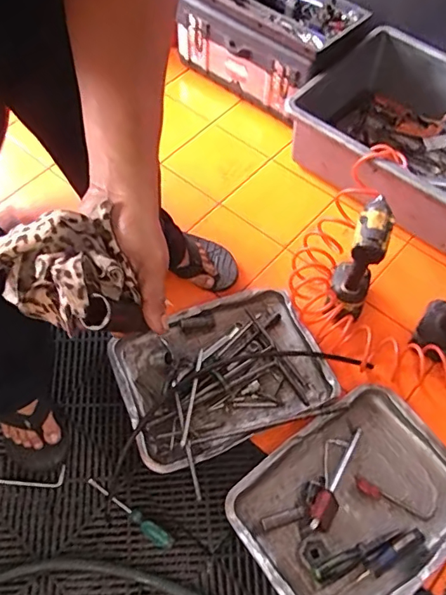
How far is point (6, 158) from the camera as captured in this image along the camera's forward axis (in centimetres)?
140.9

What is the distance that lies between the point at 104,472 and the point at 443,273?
850 mm

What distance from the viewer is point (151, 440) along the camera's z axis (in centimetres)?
87.8

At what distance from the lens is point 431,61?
4.259 ft

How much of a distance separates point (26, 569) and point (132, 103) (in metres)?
0.765

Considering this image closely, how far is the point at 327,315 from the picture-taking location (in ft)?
3.324

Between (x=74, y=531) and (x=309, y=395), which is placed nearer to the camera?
(x=74, y=531)

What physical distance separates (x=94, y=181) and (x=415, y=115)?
117.4 cm

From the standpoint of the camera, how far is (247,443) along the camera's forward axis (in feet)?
2.995

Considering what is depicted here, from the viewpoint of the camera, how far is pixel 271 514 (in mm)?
825

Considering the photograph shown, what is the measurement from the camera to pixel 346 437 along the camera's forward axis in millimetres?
913

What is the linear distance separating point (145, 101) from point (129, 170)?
0.053m

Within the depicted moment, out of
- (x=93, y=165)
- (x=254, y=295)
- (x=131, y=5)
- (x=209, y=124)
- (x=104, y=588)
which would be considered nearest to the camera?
(x=131, y=5)

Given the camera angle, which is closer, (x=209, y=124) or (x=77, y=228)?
(x=77, y=228)

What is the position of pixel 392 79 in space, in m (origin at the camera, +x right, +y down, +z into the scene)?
(0.444, -0.570, 1.361)

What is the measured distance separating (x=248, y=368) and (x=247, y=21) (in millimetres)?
854

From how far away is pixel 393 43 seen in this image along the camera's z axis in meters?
1.334

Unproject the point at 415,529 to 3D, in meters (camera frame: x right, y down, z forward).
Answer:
(0.326, 0.396, 0.817)

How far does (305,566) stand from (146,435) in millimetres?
349

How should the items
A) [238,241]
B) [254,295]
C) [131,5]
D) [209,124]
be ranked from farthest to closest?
[209,124]
[238,241]
[254,295]
[131,5]

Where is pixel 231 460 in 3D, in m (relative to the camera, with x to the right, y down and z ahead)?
(0.015, 0.306, 0.894)

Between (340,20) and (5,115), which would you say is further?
(340,20)

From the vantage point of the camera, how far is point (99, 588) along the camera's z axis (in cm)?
76.3
